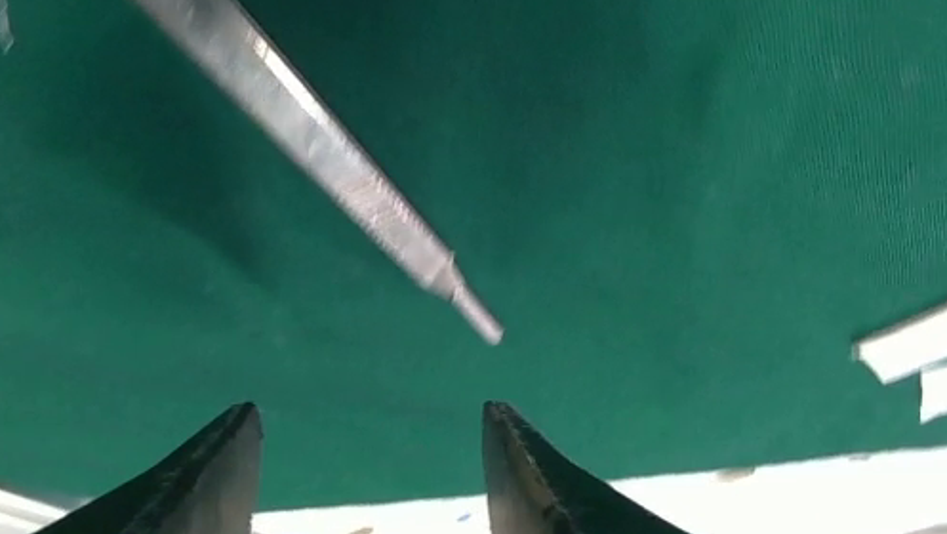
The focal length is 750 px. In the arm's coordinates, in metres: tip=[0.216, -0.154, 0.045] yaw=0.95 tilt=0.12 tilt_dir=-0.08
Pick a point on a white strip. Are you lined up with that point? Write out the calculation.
White strip: at (944, 332)
Spot straight below the gripper: (366, 294)
Error right in the picture ≈ 0.150 m
Error up in the picture ≈ -0.024 m
Picture right, in the arm's axes = (cos(yaw), sin(yaw)) = (cos(0.95), sin(0.95)) = (0.582, 0.813)
Picture up, in the arm's axes = (-sin(yaw), cos(yaw)) = (-0.813, 0.582)
Move = error right * picture right + error up * picture up = 0.150 * (0.582, 0.813) + (-0.024) * (-0.813, 0.582) = (0.107, 0.108) m
Goal = tip + move = (0.216, -0.154) + (0.107, 0.108) = (0.323, -0.046) m
Length of the move = sqrt(0.107^2 + 0.108^2) = 0.152 m
Lined up (within 0.02 m)? 0.152 >= 0.02, so no
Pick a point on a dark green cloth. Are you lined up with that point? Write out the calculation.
Dark green cloth: at (681, 73)
Spot straight below the gripper: (366, 294)
Error right in the picture ≈ 0.054 m
Error up in the picture ≈ 0.059 m
Picture right, in the arm's axes = (cos(yaw), sin(yaw)) = (cos(0.95), sin(0.95)) = (0.582, 0.813)
Picture up, in the arm's axes = (-sin(yaw), cos(yaw)) = (-0.813, 0.582)
Move = error right * picture right + error up * picture up = 0.054 * (0.582, 0.813) + 0.059 * (-0.813, 0.582) = (-0.017, 0.078) m
Goal = tip + move = (0.216, -0.154) + (-0.017, 0.078) = (0.199, -0.076) m
Length of the move = sqrt((-0.017)^2 + 0.078^2) = 0.080 m
Lined up (within 0.02 m)? 0.080 >= 0.02, so no
